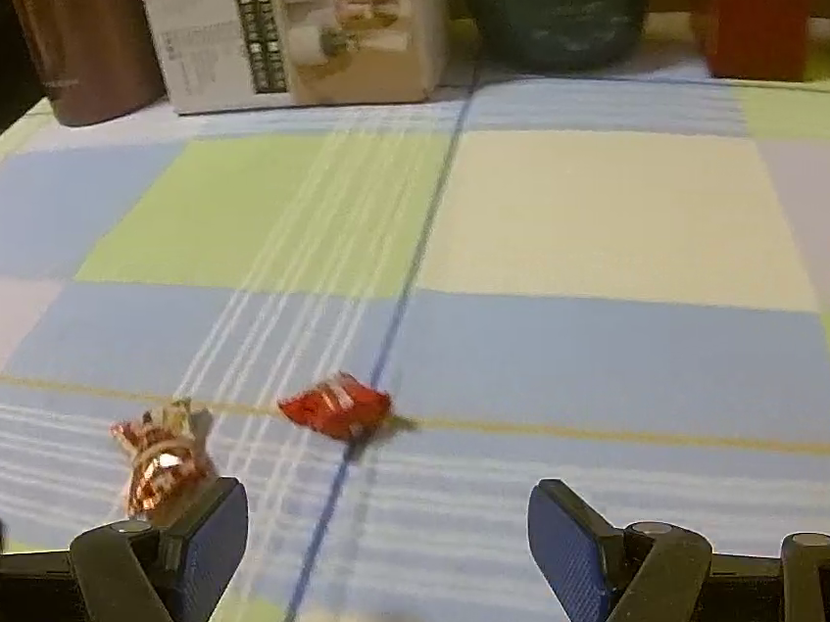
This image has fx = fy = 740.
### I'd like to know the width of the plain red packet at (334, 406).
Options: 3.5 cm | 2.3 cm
2.3 cm

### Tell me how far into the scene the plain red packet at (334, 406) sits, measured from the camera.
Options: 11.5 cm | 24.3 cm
24.3 cm

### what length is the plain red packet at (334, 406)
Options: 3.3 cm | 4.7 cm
3.3 cm

